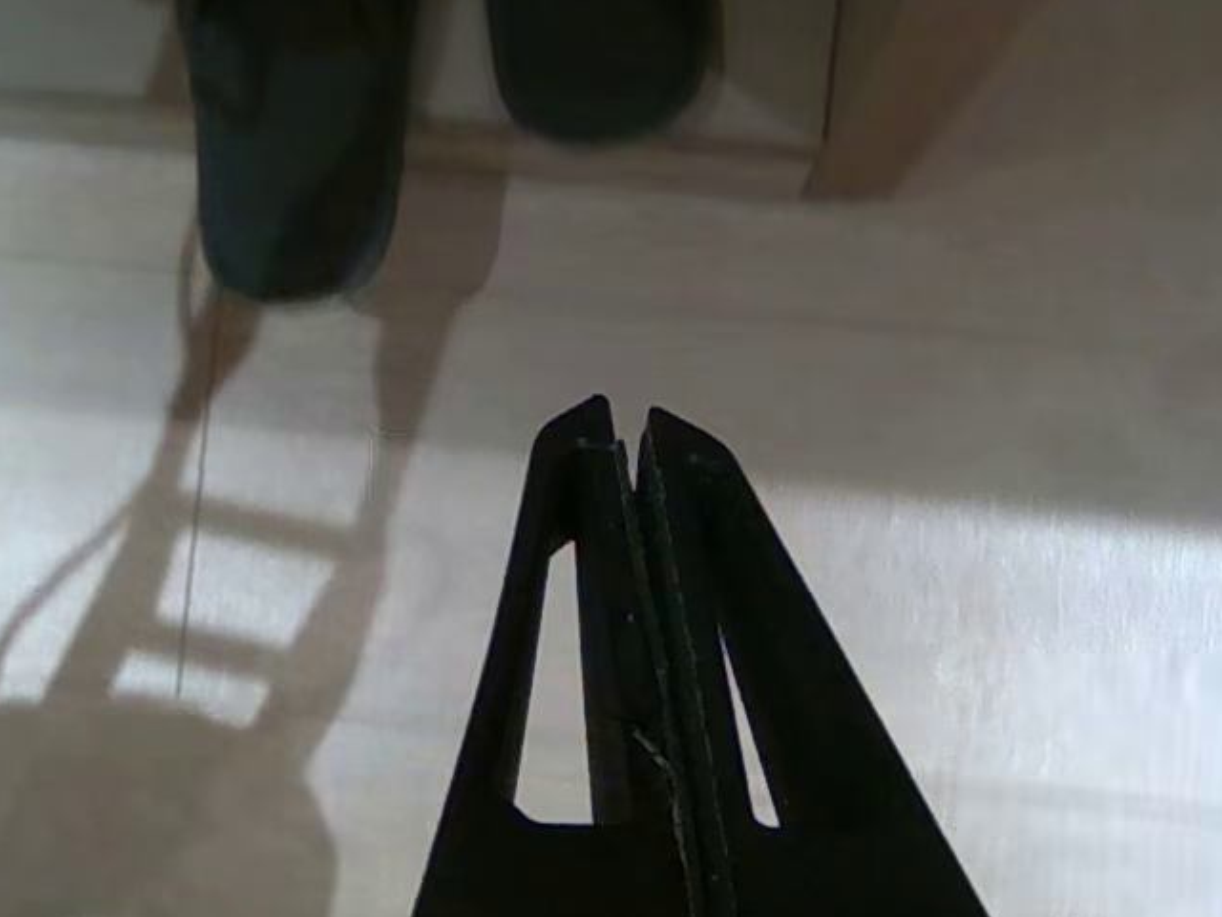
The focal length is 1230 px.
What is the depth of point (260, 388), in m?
0.554
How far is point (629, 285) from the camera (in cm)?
53.7
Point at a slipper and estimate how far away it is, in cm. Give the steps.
Location: (287, 52)
Edges: (184, 49), (409, 49)
Apparent size = 409 − 184 = 225 px
True size ≈ 8.9 cm
Distance = focal length × true size ÷ apparent size = 1230 × 8.9 ÷ 225 = 48.7 cm
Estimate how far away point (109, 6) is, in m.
0.484
